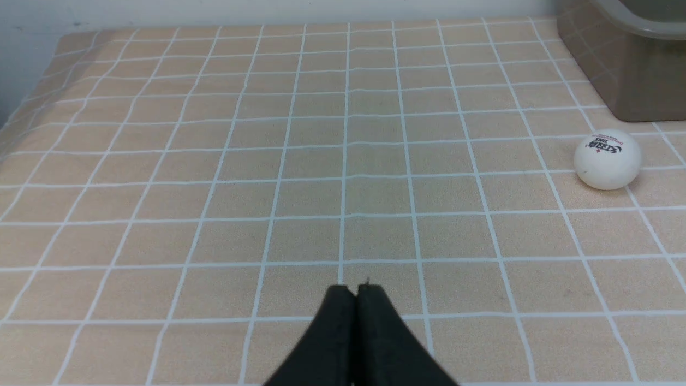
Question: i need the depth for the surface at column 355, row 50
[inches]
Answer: ~19.6 in

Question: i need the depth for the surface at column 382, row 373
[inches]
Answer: ~3.0 in

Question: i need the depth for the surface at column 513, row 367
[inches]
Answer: ~9.6 in

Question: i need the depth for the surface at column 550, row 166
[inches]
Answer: ~13.8 in

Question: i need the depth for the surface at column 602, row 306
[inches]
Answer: ~10.4 in

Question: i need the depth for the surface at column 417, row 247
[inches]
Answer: ~11.9 in

